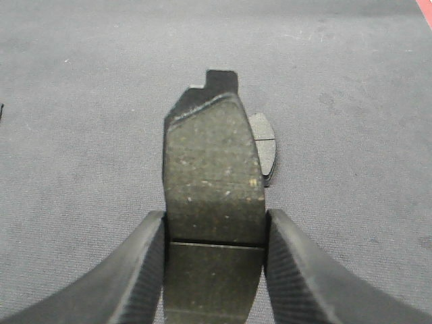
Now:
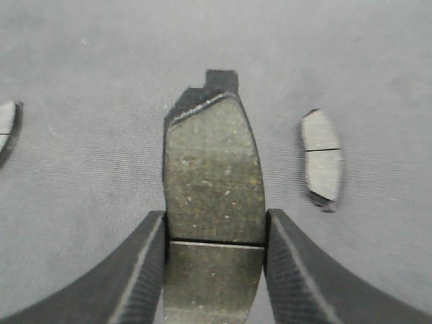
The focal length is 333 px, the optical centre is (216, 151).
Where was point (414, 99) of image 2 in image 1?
[336, 108]
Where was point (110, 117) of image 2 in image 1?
[82, 117]
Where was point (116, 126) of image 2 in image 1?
[87, 123]
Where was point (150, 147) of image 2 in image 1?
[116, 139]
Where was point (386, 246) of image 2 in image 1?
[311, 213]
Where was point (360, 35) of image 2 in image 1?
[296, 64]
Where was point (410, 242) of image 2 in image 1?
[331, 210]
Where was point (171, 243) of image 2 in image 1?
moved
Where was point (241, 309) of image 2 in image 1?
moved
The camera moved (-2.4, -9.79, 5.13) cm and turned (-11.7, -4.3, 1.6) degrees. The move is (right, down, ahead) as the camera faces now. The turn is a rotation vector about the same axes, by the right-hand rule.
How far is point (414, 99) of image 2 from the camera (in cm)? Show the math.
Match in image 1: (336, 108)
Lens distortion: small
Corrected for the turn = (336, 108) rotated by (11.7, 4.3, -1.6) degrees = (370, 29)
Disparity in y = 29 - 99 = -70 px
Pixels from centre = 29 - 151 = -122 px
Depth = (focal length * move down - pixels from centre * move ahead) / disparity = (333 * (-9.79) - (-122) * 5.13) / (-70) = (-3260.07 - (-625.86)) / (-70) = -2634.21 / (-70) = 37.6 cm
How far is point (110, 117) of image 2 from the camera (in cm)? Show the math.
Match in image 1: (82, 117)
Lens distortion: small
Corrected for the turn = (82, 117) rotated by (11.7, 4.3, -1.6) degrees = (104, 51)
Disparity in y = 51 - 117 = -66 px
Pixels from centre = 51 - 151 = -100 px
Depth = (focal length * move down - pixels from centre * move ahead) / disparity = (333 * (-9.79) - (-100) * 5.13) / (-66) = (-3260.07 - (-513)) / (-66) = -2747.07 / (-66) = 41.6 cm
